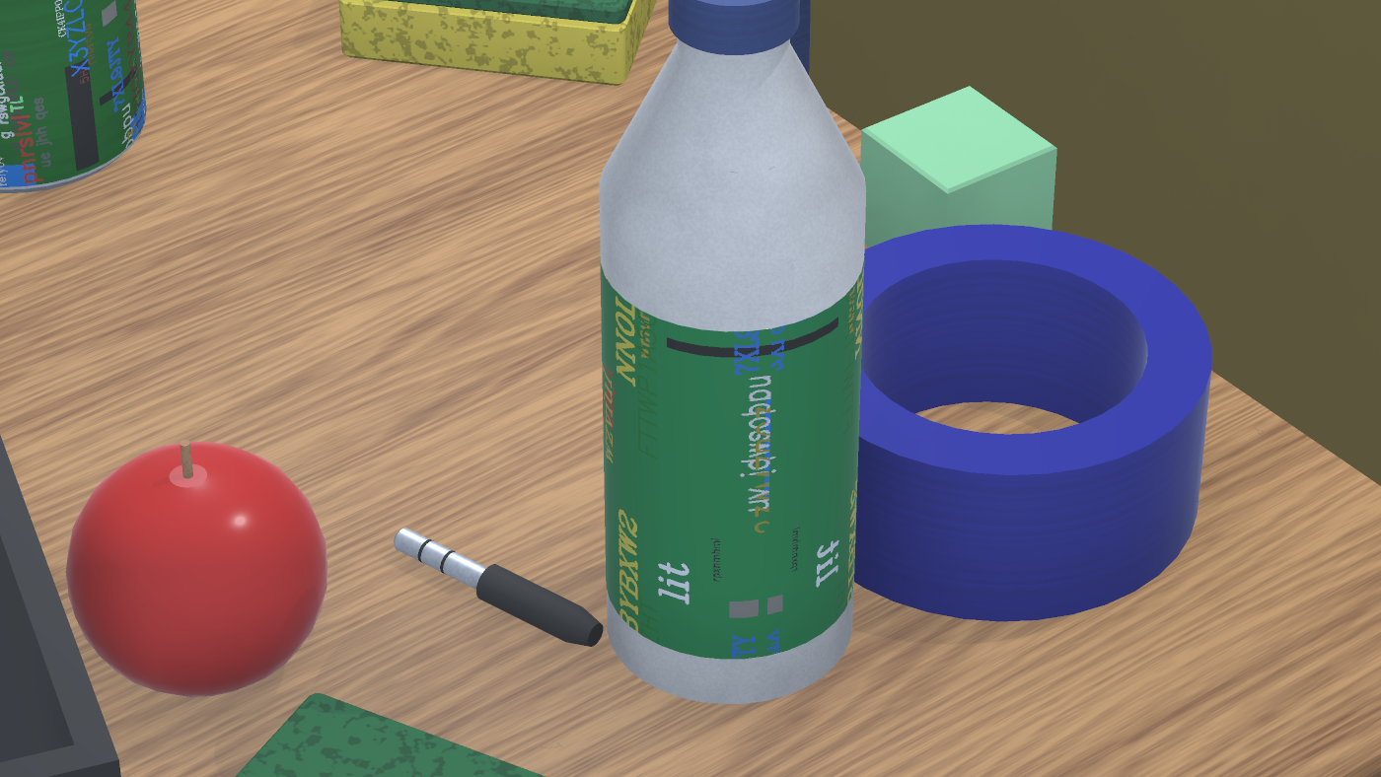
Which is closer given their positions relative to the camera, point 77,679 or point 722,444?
point 77,679

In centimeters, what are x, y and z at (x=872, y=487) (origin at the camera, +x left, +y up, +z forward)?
(-4.6, -2.5, 99.6)

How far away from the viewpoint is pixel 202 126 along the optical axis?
118.9cm

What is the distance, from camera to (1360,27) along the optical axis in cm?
128.4

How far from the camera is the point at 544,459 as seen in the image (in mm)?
1060

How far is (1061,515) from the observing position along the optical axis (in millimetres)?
987

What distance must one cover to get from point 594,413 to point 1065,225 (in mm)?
422

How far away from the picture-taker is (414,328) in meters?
1.11

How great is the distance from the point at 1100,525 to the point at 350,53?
33.5 cm

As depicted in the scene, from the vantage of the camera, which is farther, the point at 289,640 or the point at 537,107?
the point at 537,107

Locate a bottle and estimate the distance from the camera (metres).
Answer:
[731,365], 0.917 metres

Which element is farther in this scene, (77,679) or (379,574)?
(379,574)

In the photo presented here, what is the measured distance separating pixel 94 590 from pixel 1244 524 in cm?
30.3

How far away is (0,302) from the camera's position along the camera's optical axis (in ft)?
3.67

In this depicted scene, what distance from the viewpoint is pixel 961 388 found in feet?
3.53

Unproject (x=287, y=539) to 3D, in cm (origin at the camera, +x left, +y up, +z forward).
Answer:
(9.8, -3.7, 95.8)

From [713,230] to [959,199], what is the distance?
0.691ft

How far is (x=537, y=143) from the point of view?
1182mm
